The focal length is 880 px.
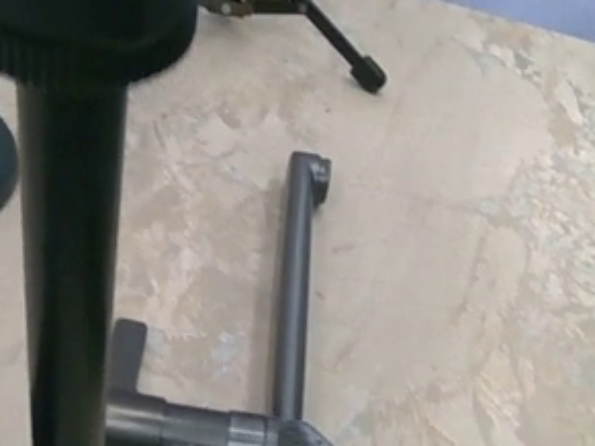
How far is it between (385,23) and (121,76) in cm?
56.9

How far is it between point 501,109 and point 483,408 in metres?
0.239

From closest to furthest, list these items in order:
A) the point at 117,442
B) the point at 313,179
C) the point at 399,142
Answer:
the point at 117,442 → the point at 313,179 → the point at 399,142

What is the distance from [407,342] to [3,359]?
18.7cm

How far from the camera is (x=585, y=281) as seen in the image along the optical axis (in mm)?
481

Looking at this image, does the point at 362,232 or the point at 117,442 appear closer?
the point at 117,442

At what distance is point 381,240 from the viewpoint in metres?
0.470

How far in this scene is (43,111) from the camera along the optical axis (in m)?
0.084

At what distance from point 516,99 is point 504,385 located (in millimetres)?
238

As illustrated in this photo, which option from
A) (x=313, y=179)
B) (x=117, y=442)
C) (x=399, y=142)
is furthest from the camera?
(x=399, y=142)

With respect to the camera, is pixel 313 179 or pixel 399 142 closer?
pixel 313 179

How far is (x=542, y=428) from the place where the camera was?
40.2 centimetres

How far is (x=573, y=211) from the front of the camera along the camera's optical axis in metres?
0.519

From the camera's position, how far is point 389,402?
395mm

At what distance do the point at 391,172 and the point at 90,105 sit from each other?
43.6 centimetres

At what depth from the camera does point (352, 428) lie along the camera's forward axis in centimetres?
37.9

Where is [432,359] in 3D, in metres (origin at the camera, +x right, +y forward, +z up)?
(0.062, 0.418, -0.064)

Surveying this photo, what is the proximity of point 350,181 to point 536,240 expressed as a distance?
10.5 cm

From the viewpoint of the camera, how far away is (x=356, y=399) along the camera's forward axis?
0.391m

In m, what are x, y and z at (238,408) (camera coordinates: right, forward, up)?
(-0.026, 0.374, -0.080)

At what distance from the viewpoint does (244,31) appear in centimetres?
58.9

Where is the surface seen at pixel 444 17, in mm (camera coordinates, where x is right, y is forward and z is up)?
(101, 654, 144)

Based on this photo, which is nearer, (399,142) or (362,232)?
(362,232)
